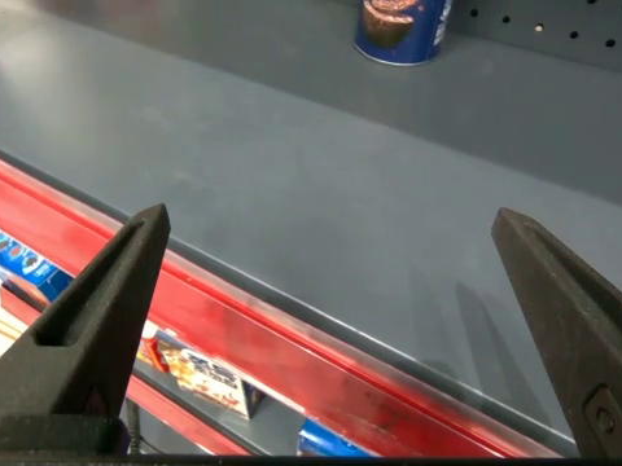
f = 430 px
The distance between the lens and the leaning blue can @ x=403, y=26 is 30.6 cm.
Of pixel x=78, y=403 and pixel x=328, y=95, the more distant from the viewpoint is pixel x=328, y=95.
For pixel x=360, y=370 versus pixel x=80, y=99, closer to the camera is pixel x=360, y=370.
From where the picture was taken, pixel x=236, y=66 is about 31.1 cm away.
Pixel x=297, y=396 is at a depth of 20.4 cm.
